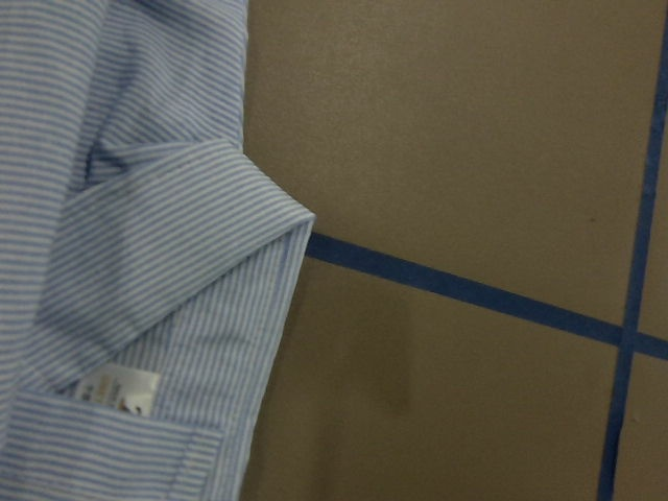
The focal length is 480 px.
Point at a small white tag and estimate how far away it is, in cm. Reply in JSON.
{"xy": [123, 388], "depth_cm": 15.6}
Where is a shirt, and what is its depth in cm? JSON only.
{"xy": [151, 251], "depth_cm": 15.5}
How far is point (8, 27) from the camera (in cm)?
13.5
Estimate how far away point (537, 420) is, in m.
0.212
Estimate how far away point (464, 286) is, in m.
0.205
